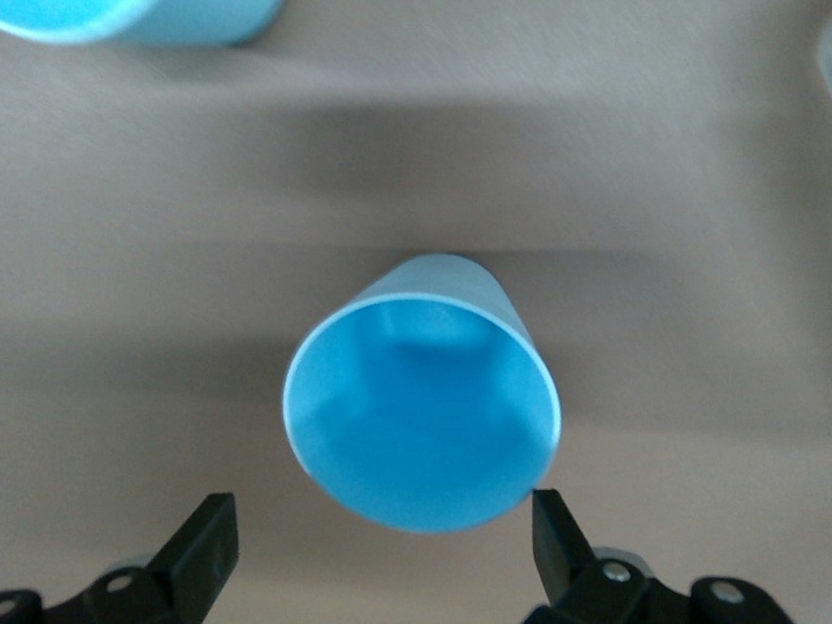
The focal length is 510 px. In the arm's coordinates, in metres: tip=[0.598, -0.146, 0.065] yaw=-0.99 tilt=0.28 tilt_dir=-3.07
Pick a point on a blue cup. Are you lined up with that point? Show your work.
Blue cup: at (423, 408)
Where the gripper would land: (386, 497)
Gap right in the image ≈ 0.007 m
Gap up in the image ≈ 0.009 m
Image right, in the arm's axes = (cos(yaw), sin(yaw)) = (cos(-0.99), sin(-0.99)) = (0.549, -0.836)
Image up, in the arm's axes = (-sin(yaw), cos(yaw)) = (0.836, 0.549)
Move = gap right · image right + gap up · image up = 0.007 · (0.549, -0.836) + 0.009 · (0.836, 0.549) = (0.011, -0.001) m
Target = tip + move = (0.598, -0.146) + (0.011, -0.001) = (0.609, -0.147) m
Distance to move = √(0.011² + (-0.001)²) = 0.011 m
Lined up (within 0.02 m)? 0.011 < 0.02, so yes
